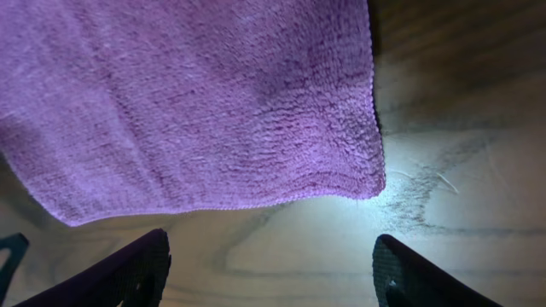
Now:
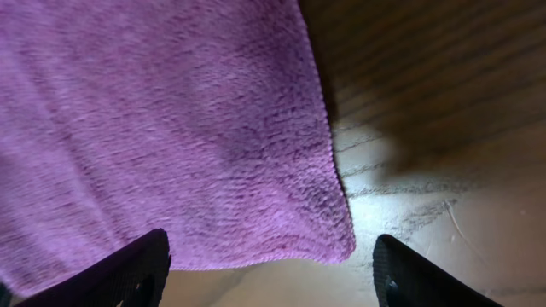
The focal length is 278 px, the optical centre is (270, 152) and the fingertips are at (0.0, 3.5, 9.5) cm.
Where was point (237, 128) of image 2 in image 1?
[278, 62]
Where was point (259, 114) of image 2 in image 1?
[303, 45]
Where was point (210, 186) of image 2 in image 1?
[247, 122]
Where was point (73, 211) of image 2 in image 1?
[110, 151]
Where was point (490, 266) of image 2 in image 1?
[519, 204]
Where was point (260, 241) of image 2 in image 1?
[292, 178]
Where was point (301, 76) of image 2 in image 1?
[350, 2]
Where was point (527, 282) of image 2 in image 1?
out of view
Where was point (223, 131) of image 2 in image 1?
[264, 66]
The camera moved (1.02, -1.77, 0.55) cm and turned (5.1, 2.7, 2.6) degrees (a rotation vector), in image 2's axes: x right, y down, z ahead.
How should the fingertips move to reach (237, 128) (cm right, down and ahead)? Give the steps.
In image 1: (278, 62)
Lens distortion: small
Corrected for the turn = (278, 62) rotated by (-5.1, -2.7, -2.6) degrees = (261, 89)
Disparity in y = 89 - 128 = -39 px
Pixels from centre = 89 - 152 = -63 px
Depth = (focal length * move down - pixels from centre * move ahead) / disparity = (278 * (-1.77) - (-63) * 0.55) / (-39) = (-492.06 - (-34.65)) / (-39) = -457.41 / (-39) = 11.7 cm
Right of the camera = (x - centre x) * depth / focal length = (237 - 270) * 11.7 / 278 = -1.4 cm
Down from the camera = (y - centre y) * depth / focal length = (128 - 152) * 11.7 / 278 = -1.0 cm
From the fingertips = (right, down, depth) - fingertips = (-1.4, -1.0, 11.7) - (0.0, 3.5, 9.5) = (-1.4, -4.5, 2.2) cm
Would closing now pinch that exact spot? no
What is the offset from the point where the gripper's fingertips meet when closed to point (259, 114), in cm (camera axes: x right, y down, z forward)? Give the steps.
In image 1: (303, 45)
Lens distortion: small
Corrected for the turn = (303, 45) rotated by (-5.1, -2.7, -2.6) degrees = (285, 72)
Disparity in y = 72 - 114 = -42 px
Pixels from centre = 72 - 152 = -80 px
Depth = (focal length * move down - pixels from centre * move ahead) / disparity = (278 * (-1.77) - (-80) * 0.55) / (-42) = (-492.06 - (-44)) / (-42) = -448.06 / (-42) = 10.7 cm
Right of the camera = (x - centre x) * depth / focal length = (259 - 270) * 10.7 / 278 = -0.4 cm
Down from the camera = (y - centre y) * depth / focal length = (114 - 152) * 10.7 / 278 = -1.5 cm
From the fingertips = (right, down, depth) - fingertips = (-0.4, -1.5, 10.7) - (0.0, 3.5, 9.5) = (-0.4, -5.0, 1.2) cm
Would closing now pinch that exact spot? no
